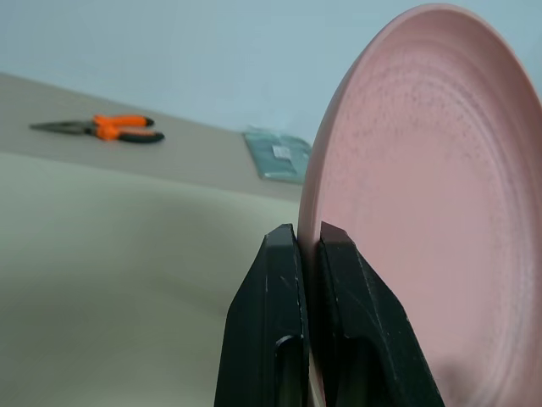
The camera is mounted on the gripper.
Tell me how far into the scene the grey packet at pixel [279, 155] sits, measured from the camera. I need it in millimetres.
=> 587 millimetres
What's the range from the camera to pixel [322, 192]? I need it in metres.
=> 0.084 metres
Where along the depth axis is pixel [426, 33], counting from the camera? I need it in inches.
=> 5.5 inches
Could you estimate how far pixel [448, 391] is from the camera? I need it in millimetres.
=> 151 millimetres
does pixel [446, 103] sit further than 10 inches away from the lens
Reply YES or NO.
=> NO
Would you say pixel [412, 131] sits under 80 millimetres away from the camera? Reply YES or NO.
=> NO
